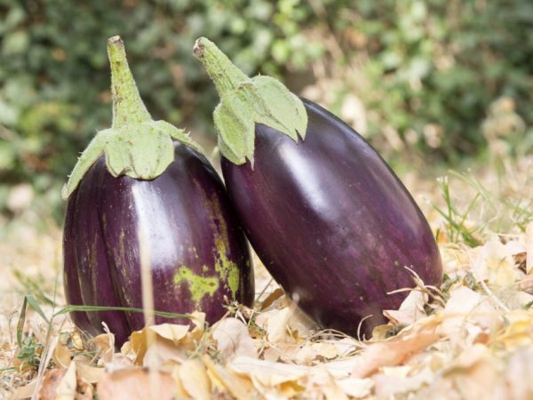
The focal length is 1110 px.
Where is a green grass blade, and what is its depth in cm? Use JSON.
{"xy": [119, 308], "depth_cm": 63.0}
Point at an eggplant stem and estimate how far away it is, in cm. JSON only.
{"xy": [123, 88], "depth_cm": 68.4}
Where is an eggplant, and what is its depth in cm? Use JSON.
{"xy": [148, 221], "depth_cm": 64.9}
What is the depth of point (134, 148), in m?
0.661
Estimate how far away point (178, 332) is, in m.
0.617
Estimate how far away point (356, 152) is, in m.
0.654
